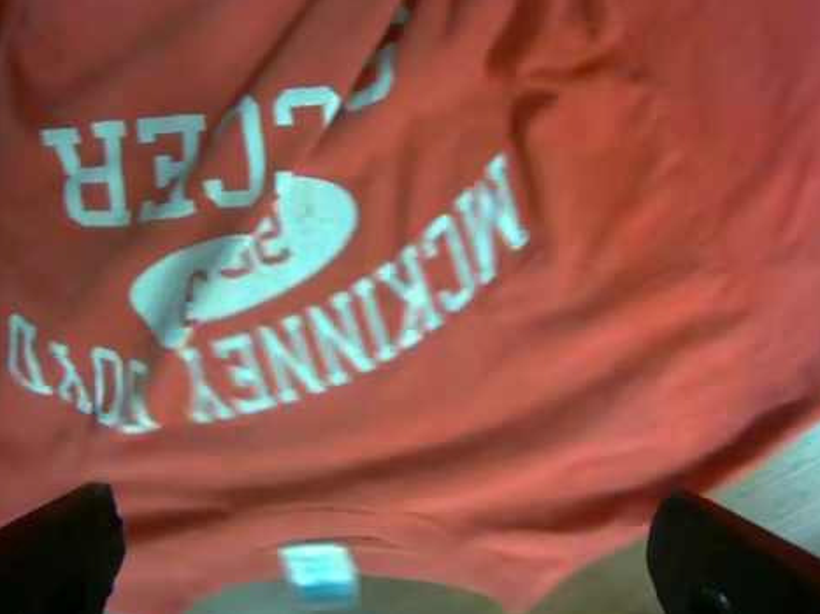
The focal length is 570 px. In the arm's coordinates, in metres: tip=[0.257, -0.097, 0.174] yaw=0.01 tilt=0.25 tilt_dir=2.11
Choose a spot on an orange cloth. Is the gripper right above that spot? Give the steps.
Orange cloth: pixel (387, 272)
Going straight down, the gripper lands at: (436, 298)
Offset right in the picture ≈ -0.024 m
Offset up in the picture ≈ 0.012 m
Picture right, in the arm's axes = (cos(yaw), sin(yaw)) = (cos(0.01), sin(0.01)) = (1.000, 0.010)
Picture up, in the arm's axes = (-sin(yaw), cos(yaw)) = (-0.010, 1.000)
Move = offset right × picture right + offset up × picture up = -0.024 × (1.000, 0.010) + 0.012 × (-0.010, 1.000) = (-0.024, 0.012) m
New position = tip + move = (0.257, -0.097) + (-0.024, 0.012) = (0.233, -0.085) m
Length of the move = √((-0.024)² + 0.012²) = 0.027 m
Lined up (within 0.02 m)? 0.027 ≥ 0.02, so no
